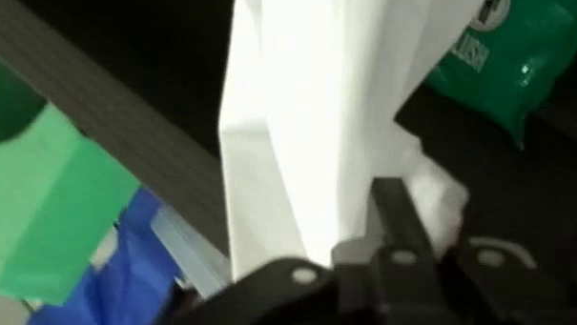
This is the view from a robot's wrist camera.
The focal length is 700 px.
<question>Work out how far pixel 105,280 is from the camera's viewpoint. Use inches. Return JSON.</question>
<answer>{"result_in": 15}</answer>
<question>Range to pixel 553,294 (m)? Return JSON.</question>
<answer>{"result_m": 0.12}</answer>
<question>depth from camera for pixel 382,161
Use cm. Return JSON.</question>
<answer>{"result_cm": 17}</answer>
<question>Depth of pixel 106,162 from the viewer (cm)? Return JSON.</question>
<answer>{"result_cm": 28}</answer>
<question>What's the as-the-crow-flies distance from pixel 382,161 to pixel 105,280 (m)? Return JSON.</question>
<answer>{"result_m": 0.25}</answer>
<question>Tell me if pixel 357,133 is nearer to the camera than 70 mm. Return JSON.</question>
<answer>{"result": false}</answer>
